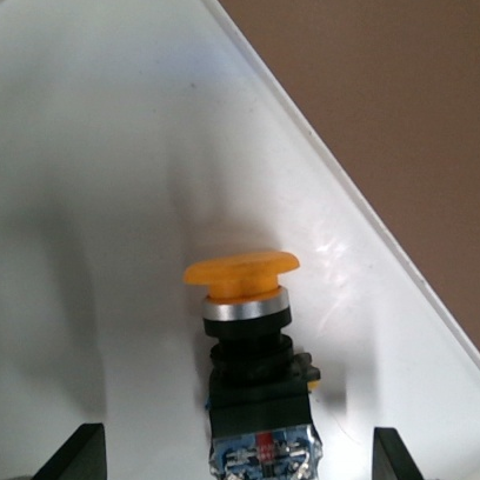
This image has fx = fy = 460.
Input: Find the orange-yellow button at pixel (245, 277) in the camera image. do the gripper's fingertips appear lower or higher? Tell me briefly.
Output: In the camera image, the gripper's fingertips appear lower than the orange-yellow button at pixel (245, 277).
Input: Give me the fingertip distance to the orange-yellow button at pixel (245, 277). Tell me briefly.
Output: 6.0 centimeters from the fingertips.
